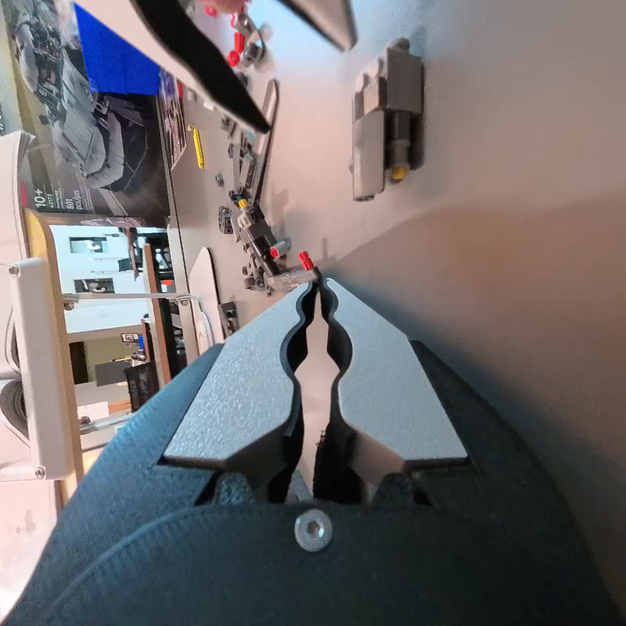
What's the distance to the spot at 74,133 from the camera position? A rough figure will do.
Approximately 54 centimeters.
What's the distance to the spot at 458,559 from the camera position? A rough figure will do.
Approximately 5 centimeters.
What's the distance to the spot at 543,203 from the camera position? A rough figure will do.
Approximately 7 centimeters.
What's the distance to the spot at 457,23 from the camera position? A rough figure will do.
Approximately 9 centimeters.
